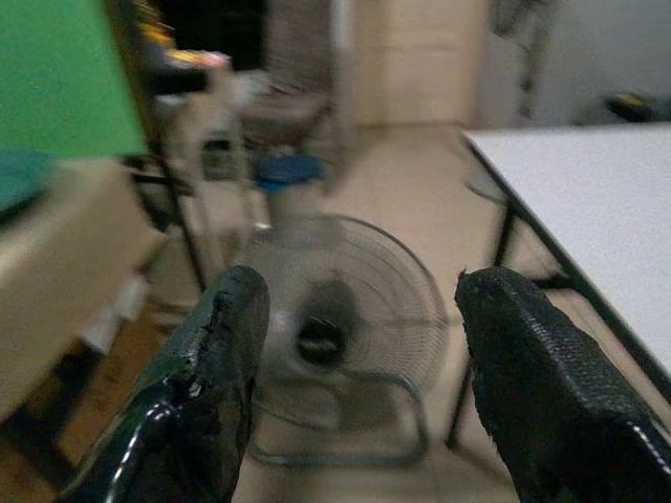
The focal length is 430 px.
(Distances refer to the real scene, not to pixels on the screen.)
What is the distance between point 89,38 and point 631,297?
619 mm

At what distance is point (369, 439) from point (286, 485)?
188mm

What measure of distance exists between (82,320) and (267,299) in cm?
45.6

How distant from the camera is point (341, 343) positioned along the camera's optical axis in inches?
30.14

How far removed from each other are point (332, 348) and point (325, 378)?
6.2 centimetres

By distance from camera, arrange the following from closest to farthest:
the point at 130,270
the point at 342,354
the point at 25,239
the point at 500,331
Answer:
1. the point at 500,331
2. the point at 25,239
3. the point at 130,270
4. the point at 342,354

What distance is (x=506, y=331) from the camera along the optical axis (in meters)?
0.08

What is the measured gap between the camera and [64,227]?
17.76 inches

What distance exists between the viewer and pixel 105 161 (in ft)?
1.89

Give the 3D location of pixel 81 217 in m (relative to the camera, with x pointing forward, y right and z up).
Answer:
(0.478, -0.285, 0.032)

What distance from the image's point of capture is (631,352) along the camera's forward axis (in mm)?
276

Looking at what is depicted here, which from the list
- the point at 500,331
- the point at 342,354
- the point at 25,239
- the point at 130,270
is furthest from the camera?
the point at 342,354

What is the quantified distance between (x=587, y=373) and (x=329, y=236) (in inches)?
29.57

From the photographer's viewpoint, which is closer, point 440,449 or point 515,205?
point 515,205

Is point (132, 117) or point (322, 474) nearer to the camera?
point (132, 117)

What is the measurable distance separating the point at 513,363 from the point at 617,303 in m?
0.28

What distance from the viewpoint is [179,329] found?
71 mm

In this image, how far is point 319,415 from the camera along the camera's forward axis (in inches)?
37.17

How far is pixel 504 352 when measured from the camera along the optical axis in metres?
0.08

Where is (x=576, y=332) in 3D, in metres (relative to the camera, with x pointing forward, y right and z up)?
(0.069, 0.039, -0.014)

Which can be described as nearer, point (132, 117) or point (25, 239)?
point (25, 239)

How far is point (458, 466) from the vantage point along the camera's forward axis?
2.761 ft

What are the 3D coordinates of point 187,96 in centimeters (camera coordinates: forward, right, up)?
(99.8, -34.8, 34.9)
